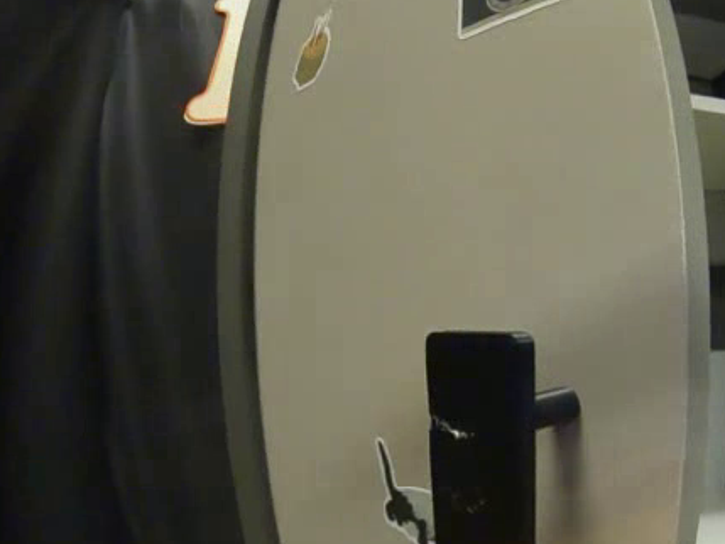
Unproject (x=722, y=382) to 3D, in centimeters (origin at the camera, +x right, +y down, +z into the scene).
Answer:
(43.9, 14.6, 54.4)

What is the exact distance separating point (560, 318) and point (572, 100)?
2.76 inches

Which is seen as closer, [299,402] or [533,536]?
[533,536]

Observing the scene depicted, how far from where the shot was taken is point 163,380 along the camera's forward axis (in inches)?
28.97

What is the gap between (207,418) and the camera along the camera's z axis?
0.73 meters

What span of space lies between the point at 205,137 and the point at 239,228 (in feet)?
1.79

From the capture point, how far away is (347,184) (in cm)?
22.7

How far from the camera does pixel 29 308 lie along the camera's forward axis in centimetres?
61.1

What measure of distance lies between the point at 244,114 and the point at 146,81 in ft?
2.06

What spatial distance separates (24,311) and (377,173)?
0.60 meters

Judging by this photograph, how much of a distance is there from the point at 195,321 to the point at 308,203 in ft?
1.80

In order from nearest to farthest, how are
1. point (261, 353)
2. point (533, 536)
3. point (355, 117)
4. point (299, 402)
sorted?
point (533, 536) < point (355, 117) < point (299, 402) < point (261, 353)

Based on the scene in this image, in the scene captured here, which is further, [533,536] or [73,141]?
[73,141]

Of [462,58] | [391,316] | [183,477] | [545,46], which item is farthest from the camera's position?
[183,477]

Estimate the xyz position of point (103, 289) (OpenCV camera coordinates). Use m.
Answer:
(-0.390, 0.017, 0.747)

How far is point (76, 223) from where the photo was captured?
725 millimetres

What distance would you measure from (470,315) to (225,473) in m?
0.68

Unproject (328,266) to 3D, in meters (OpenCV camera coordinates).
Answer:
(-0.015, -0.003, 0.236)

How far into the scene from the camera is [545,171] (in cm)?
14.3

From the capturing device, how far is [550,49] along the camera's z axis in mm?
145

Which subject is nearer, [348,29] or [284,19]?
[348,29]

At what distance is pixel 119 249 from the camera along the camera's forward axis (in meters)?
0.76

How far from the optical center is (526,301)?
0.14 metres
